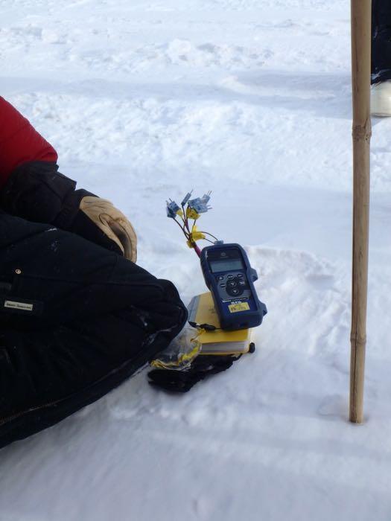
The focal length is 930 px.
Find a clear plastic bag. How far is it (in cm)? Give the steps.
Pixel: (179, 351)
Opposite edges: (157, 368), (199, 332)
Size in the image = sqrt((199 - 157)^2 + (368 - 332)^2) = 55 px
True size ≈ 9.9 cm
Distance = focal length * true size / size in the image = 930 * 9.9 / 55 = 167.4 cm
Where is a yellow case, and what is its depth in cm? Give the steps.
Pixel: (219, 336)
Opposite edges: (191, 301), (239, 353)
Size in the image = sqrt((239 - 191)^2 + (353 - 301)^2) = 71 px
True size ≈ 13.0 cm
Distance = focal length * true size / size in the image = 930 * 13.0 / 71 = 170.3 cm
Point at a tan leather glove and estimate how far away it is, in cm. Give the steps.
Pixel: (112, 224)
Opposite edges: (86, 196), (136, 259)
Size in the image = sqrt((136 - 86)^2 + (259 - 196)^2) = 80 px
True size ≈ 15.6 cm
Distance = focal length * true size / size in the image = 930 * 15.6 / 80 = 181.3 cm
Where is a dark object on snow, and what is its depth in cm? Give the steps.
Pixel: (191, 373)
Opposite edges: (151, 385), (240, 356)
Size in the image = sqrt((240 - 151)^2 + (385 - 356)^2) = 94 px
True size ≈ 16.7 cm
Distance = focal length * true size / size in the image = 930 * 16.7 / 94 = 165.2 cm
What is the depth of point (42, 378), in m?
1.508
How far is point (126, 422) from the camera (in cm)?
159.7
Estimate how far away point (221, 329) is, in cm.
170.8
